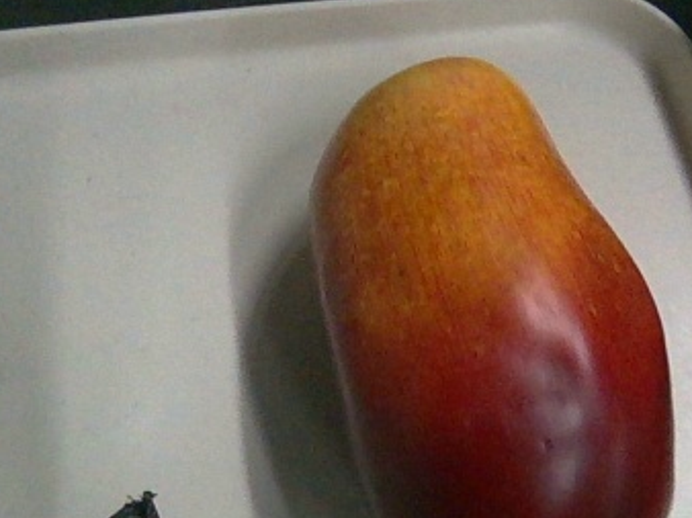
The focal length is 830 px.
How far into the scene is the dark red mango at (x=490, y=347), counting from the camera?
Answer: Roughly 123 millimeters.
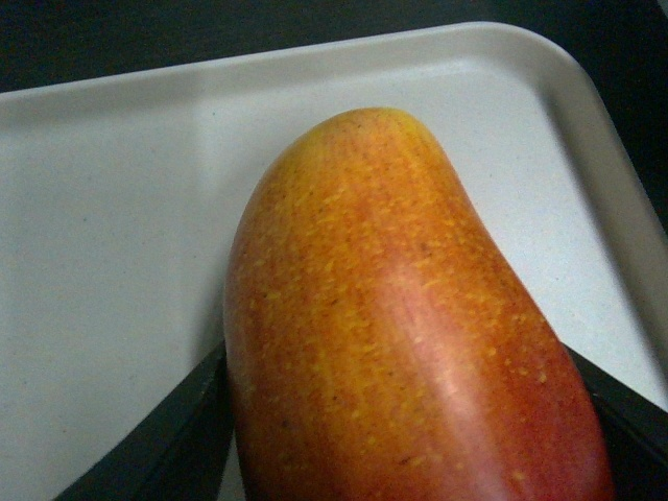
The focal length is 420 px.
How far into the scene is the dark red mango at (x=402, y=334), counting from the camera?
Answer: Roughly 60 millimeters.
